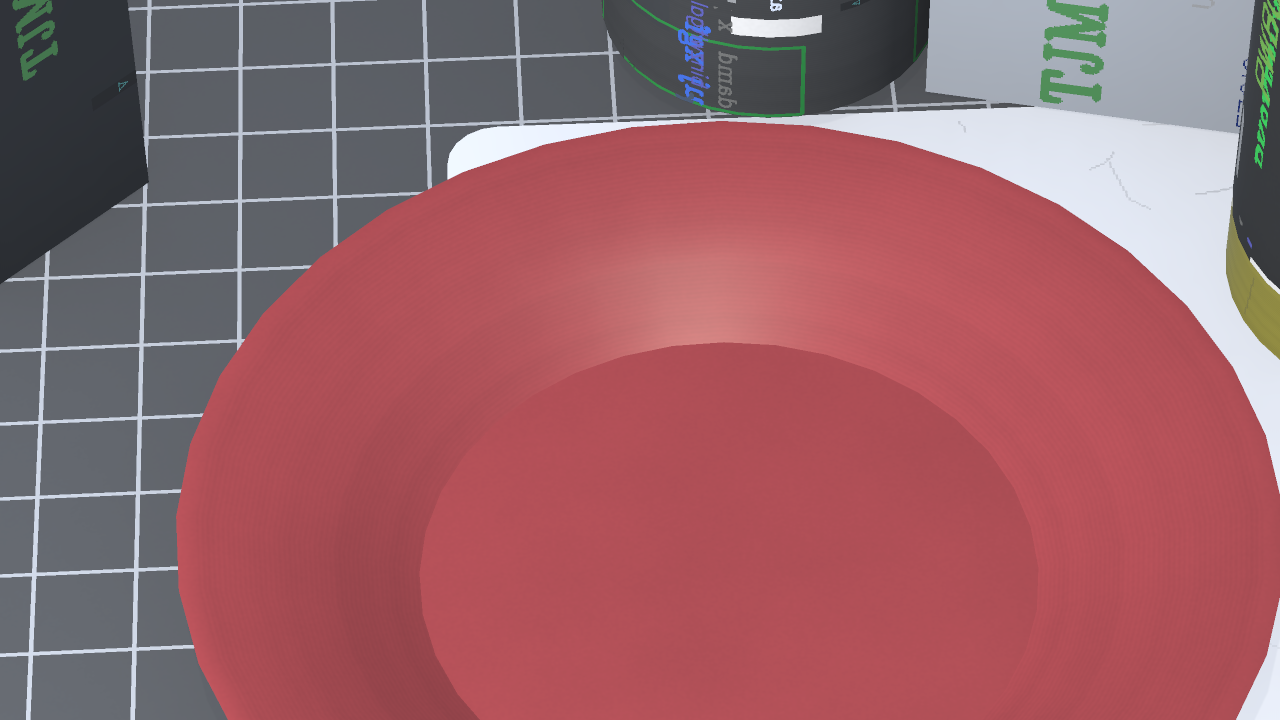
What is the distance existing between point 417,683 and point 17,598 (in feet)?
0.24

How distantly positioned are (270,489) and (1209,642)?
157 millimetres

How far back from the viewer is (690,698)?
0.79m

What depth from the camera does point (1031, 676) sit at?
2.596 feet

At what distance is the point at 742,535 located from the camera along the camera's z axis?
0.81 metres

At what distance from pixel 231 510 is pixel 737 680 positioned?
8.8 cm

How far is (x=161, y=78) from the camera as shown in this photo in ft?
2.94

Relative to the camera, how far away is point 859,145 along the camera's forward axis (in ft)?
2.80

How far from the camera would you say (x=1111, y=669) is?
0.79 m

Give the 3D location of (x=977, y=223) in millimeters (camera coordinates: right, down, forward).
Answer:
(59, -24, 845)

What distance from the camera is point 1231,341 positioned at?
0.85m

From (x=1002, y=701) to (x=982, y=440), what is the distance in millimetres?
57

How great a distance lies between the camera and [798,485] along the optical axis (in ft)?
2.69

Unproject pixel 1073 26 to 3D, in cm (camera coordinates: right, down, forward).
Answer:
(7.8, -6.0, 87.0)

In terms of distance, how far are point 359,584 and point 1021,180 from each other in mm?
153

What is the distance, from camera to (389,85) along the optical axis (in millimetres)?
894

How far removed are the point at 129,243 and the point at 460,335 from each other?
7.0 cm

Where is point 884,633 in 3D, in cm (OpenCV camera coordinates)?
(4.0, 4.5, 80.0)
